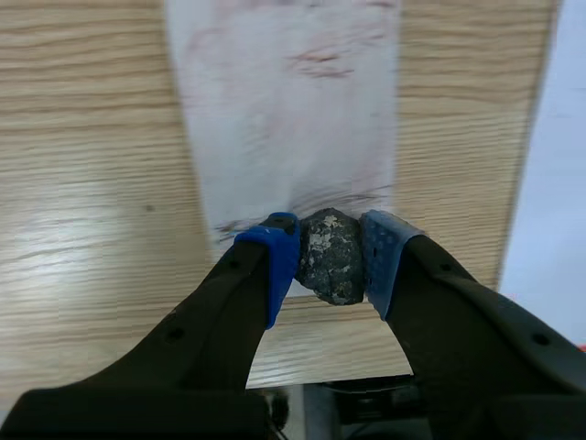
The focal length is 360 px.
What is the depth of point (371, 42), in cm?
9.6
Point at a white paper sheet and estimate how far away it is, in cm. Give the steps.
Pixel: (287, 80)
Endpoints: (186, 126), (395, 126)
Span in pixels = 395 - 186 = 209 px
True span ≈ 6.1 cm
Distance from the camera = focal length * true span / span in pixels = 360 * 6.1 / 209 = 10.5 cm
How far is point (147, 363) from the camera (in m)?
0.067
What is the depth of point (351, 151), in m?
0.109
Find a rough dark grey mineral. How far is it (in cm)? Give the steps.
Pixel: (330, 261)
Endpoints: (300, 256), (361, 256)
Span in pixels = 361 - 300 = 61 px
True span ≈ 2.1 cm
Distance from the camera = focal length * true span / span in pixels = 360 * 2.1 / 61 = 12.4 cm
